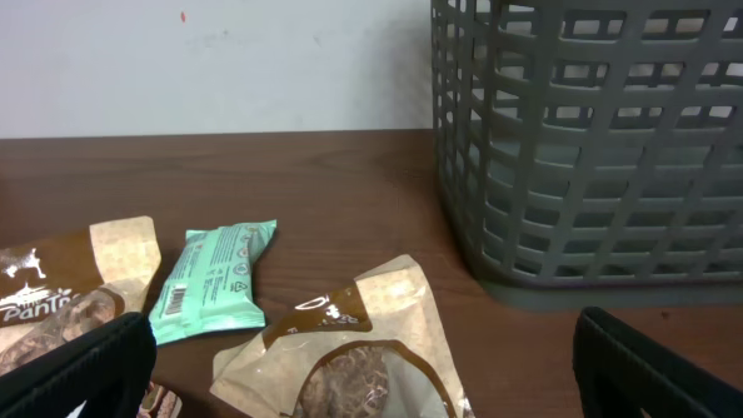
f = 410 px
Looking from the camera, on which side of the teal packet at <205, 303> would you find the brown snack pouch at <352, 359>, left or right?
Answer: Right.
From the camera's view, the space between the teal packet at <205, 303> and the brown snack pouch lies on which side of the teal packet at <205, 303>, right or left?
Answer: Right.
